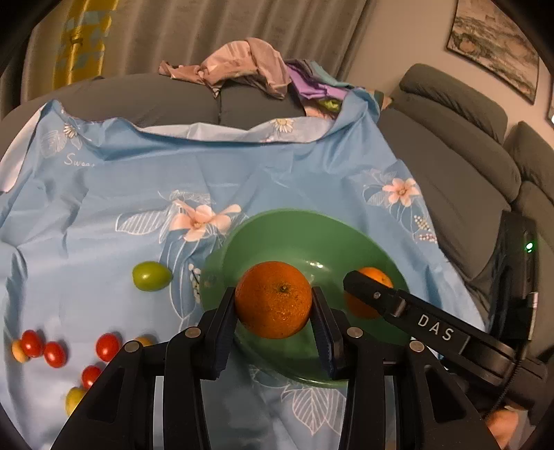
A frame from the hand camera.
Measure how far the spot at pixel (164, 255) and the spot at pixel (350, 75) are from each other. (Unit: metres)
1.501
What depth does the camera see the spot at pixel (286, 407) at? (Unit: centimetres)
15.5
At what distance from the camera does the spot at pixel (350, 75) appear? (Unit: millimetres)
1045
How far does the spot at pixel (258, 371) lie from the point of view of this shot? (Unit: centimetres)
17.7
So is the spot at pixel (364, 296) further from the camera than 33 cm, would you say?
no
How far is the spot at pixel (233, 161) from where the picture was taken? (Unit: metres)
0.468
